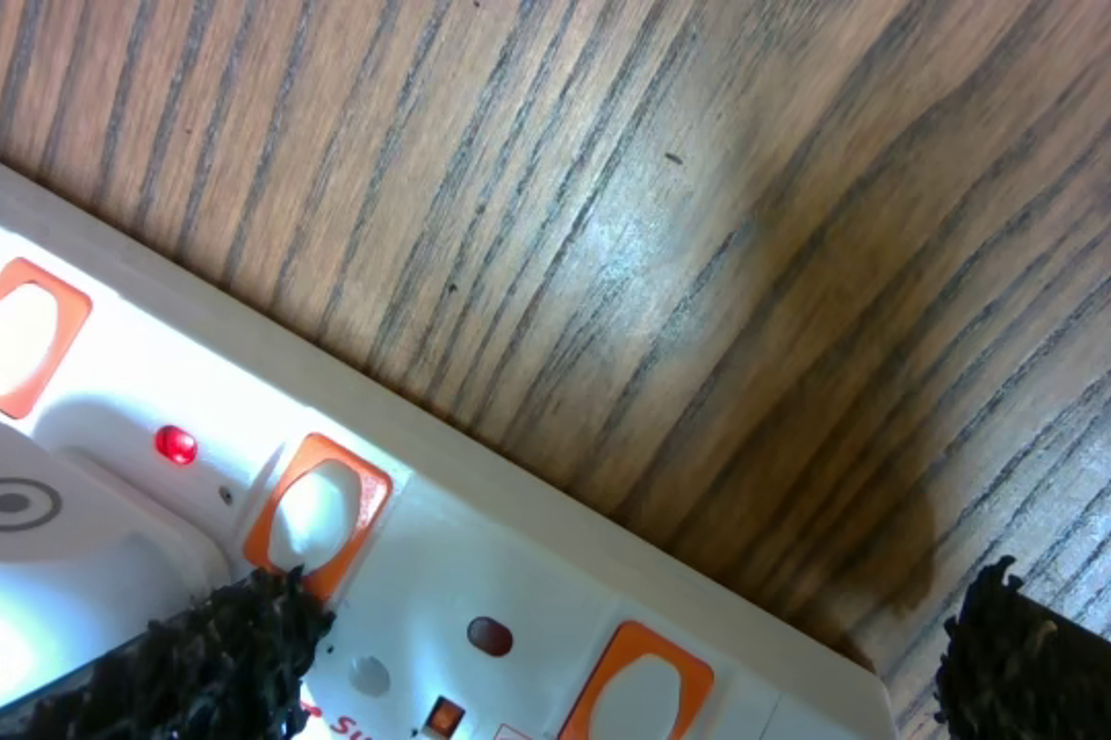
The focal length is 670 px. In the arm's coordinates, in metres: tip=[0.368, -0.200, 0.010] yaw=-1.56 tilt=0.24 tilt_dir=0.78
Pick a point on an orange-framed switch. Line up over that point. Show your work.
Orange-framed switch: pixel (31, 276)
Spot straight below the gripper: (637, 603)
Offset right in the picture ≈ -0.097 m
Offset up in the picture ≈ 0.045 m
Picture right, in the arm's axes = (cos(yaw), sin(yaw)) = (cos(-1.56), sin(-1.56)) = (0.011, -1.000)
Picture up, in the arm's axes = (-sin(yaw), cos(yaw)) = (1.000, 0.011)
Move = offset right * picture right + offset up * picture up = -0.097 * (0.011, -1.000) + 0.045 * (1.000, 0.011) = (0.044, 0.097) m
Goal = tip + move = (0.368, -0.200) + (0.044, 0.097) = (0.412, -0.103) m
Length of the move = sqrt(0.044^2 + 0.097^2) = 0.107 m
Lined up before moving (within 0.02 m)? 0.107 >= 0.02, so no
